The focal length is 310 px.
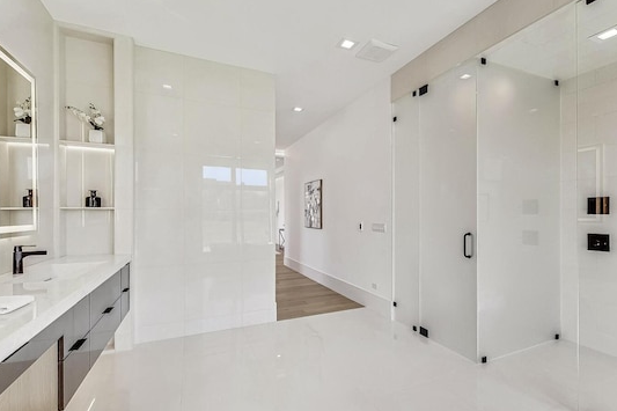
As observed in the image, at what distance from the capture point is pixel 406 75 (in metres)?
3.53

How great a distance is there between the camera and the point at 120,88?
10.3 feet

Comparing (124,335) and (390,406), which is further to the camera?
(124,335)

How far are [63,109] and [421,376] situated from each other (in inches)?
154

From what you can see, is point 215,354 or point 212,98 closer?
point 215,354

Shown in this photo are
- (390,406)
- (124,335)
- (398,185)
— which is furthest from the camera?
(398,185)

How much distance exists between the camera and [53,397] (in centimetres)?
151

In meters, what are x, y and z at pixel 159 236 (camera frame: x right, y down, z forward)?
(-1.54, 0.33, 3.31)

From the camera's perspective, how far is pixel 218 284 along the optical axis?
3.49 m

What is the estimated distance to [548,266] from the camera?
287 centimetres

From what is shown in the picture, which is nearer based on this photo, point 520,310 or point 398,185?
point 520,310

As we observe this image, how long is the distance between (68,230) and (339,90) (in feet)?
11.4

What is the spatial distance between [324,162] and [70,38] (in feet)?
12.1

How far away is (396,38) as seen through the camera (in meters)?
3.01

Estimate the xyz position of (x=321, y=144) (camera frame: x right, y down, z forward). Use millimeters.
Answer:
(258, -1134, 5775)

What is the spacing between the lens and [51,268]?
235 cm

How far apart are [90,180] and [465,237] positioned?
141 inches

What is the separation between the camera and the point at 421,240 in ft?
11.0

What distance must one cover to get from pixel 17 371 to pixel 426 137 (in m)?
3.39

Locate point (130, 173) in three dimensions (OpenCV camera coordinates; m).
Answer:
(-1.71, -0.31, 3.12)

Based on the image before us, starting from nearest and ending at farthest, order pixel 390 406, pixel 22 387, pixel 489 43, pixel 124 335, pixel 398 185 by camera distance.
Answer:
pixel 22 387 → pixel 390 406 → pixel 489 43 → pixel 124 335 → pixel 398 185

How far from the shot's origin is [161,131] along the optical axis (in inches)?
131

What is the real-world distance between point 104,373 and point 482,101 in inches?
155
